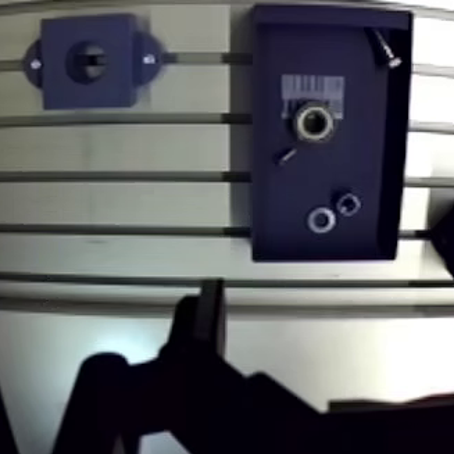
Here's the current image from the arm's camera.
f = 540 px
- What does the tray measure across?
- 12.6 centimetres, roughly.
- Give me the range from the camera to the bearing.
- That's 42.8 centimetres.
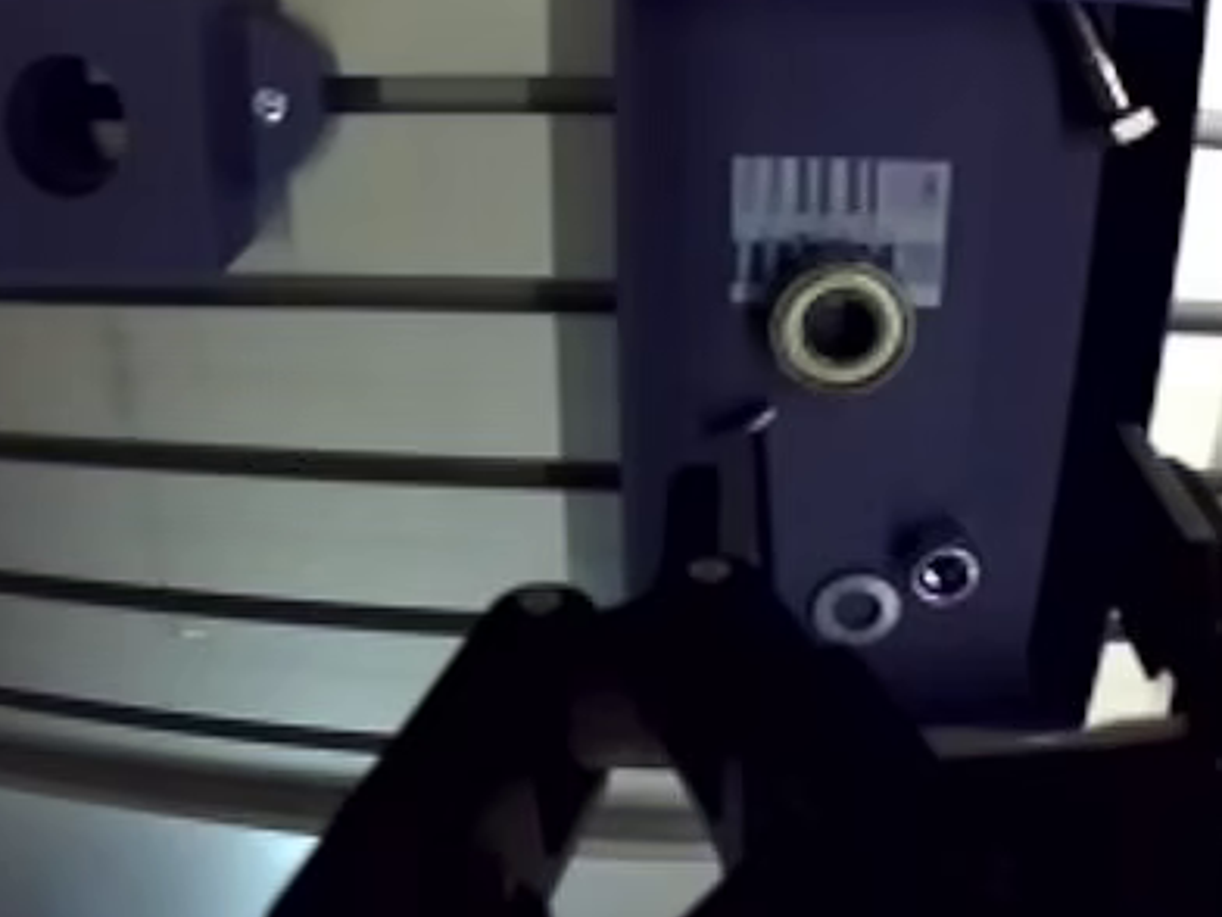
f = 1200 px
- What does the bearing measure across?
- 3.4 centimetres, roughly.
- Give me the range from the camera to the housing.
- That's 26.7 centimetres.
